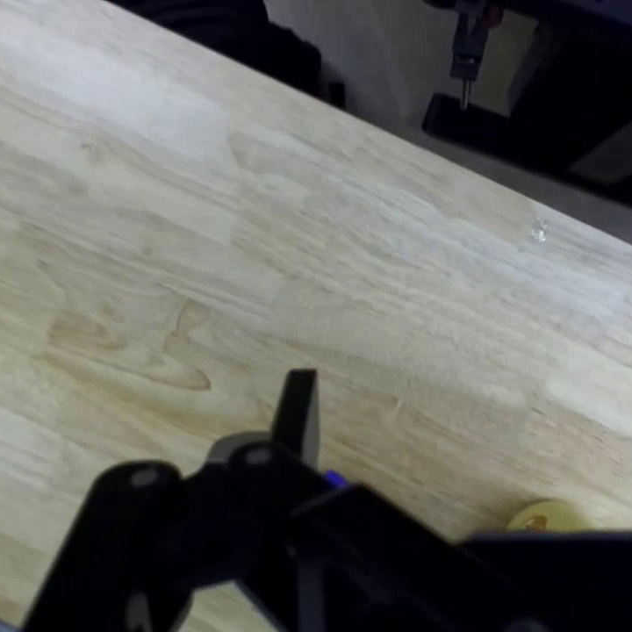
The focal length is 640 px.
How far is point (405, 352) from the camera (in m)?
0.525
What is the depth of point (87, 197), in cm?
53.6
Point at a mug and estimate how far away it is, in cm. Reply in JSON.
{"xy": [551, 515], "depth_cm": 49.7}
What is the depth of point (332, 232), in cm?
52.4
